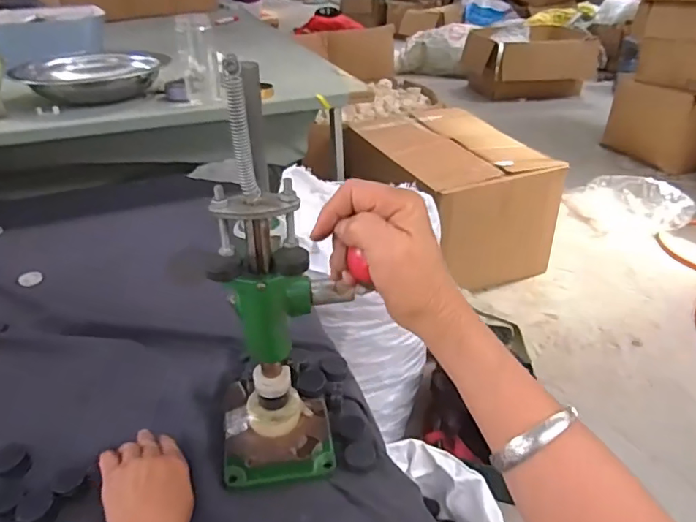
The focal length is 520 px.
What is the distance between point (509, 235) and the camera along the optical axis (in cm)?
152.9

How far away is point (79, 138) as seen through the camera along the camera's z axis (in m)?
1.063

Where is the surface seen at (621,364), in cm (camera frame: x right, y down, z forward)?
(71.0, 26.9, 134.0)

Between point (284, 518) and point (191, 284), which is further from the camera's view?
point (191, 284)

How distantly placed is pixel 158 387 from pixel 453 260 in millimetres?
1013

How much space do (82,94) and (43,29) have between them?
49.5cm

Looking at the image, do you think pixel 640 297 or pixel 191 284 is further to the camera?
pixel 640 297

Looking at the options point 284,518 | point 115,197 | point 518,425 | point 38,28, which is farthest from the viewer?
point 38,28

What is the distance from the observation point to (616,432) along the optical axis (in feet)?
3.990

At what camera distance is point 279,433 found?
1.793 feet

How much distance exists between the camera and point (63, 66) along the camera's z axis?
1.088 meters

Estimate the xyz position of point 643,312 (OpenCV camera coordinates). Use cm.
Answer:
(90.4, 15.8, 157.4)

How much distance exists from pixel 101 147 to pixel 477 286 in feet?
3.604

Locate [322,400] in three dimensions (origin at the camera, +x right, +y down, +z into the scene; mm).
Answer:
(-30, 163, 603)

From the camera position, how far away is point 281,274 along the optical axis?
472 millimetres

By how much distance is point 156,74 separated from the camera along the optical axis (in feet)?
3.630

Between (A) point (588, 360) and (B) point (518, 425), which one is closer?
(B) point (518, 425)

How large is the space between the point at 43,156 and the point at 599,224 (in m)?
1.835

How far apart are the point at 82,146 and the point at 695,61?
91.90 inches

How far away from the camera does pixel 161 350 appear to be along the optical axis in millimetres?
677

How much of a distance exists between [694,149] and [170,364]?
2.426 meters

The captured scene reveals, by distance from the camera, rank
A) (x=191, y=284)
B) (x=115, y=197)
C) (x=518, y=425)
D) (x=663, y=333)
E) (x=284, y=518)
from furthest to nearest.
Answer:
(x=663, y=333) > (x=115, y=197) > (x=191, y=284) > (x=284, y=518) > (x=518, y=425)

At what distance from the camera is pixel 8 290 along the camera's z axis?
2.646 ft
